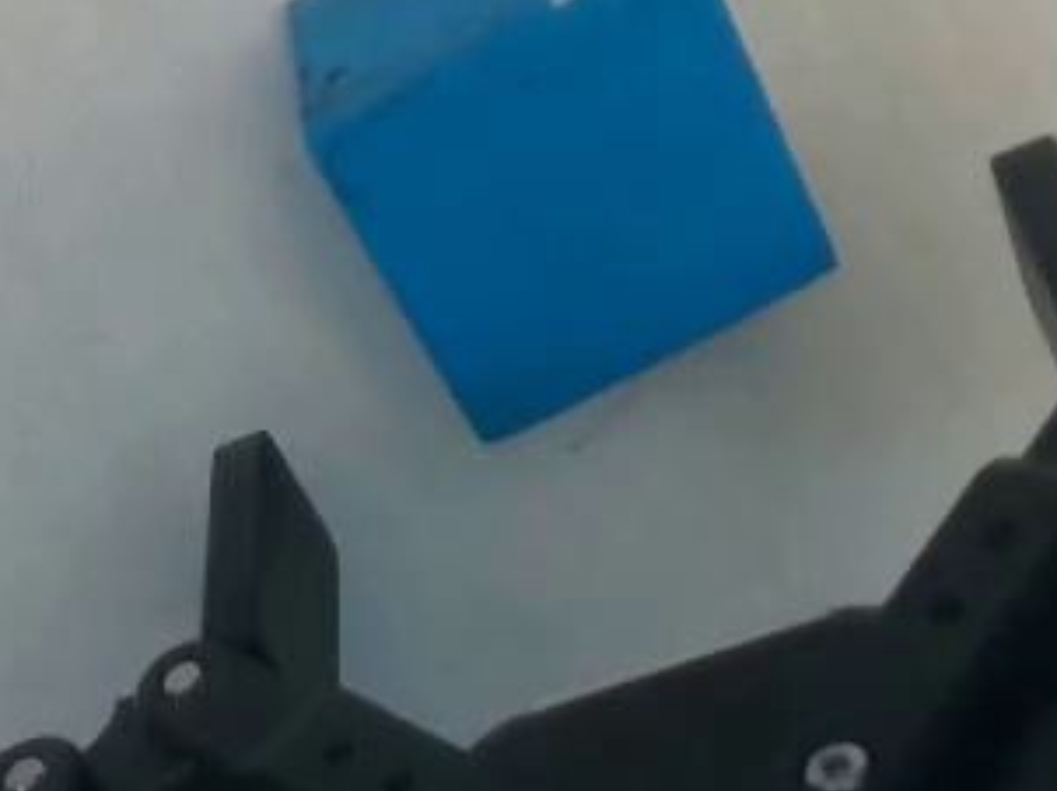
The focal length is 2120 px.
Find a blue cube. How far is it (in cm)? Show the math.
Position in the image: (561, 120)
Edge pixels: (359, 232), (740, 31)
Apparent size = √((740 - 359)² + (232 - 31)²) = 431 px
Real size ≈ 4.9 cm
Depth = focal length × real size / apparent size = 2120 × 4.9 / 431 = 24.1 cm
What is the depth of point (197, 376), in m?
0.32
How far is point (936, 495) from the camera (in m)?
0.34
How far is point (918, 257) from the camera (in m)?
0.32
